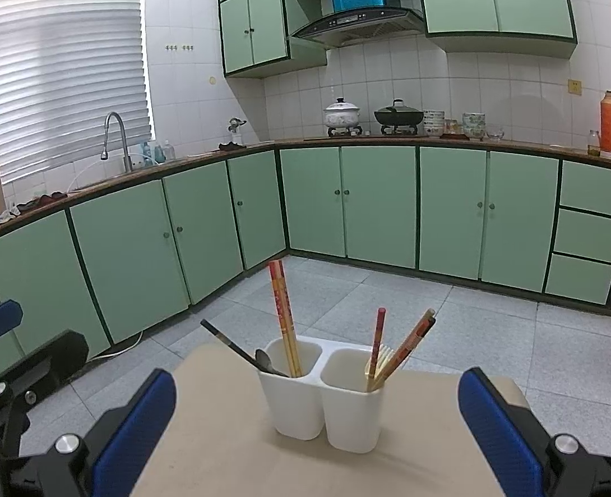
1. what depth is the spot at pixel (184, 348) at
I need it in m. Reply in plain English.
The camera is 1.47 m from the spot at pixel (184, 348).
2. Which one's nearer, the spot at pixel (257, 159) or the spot at pixel (182, 415)? Reply in plain English.
The spot at pixel (182, 415), by the look of it.
3. Work out how far the spot at pixel (180, 26) is from the camera's viewpoint. I need it in m. Reply in plain English.
That's 1.96 m.
4. need distance the spot at pixel (182, 415) to the spot at pixel (448, 136)
I need it in m. Reply in plain English.
1.70 m
5. Work out how far the spot at pixel (448, 136) is from the camera's viewpoint. I need it in m. Reply in plain English.
Approximately 1.61 m.
6. What's the camera depth reading for the spot at pixel (110, 60) in m? Reply in plain English.
1.64 m from the camera.
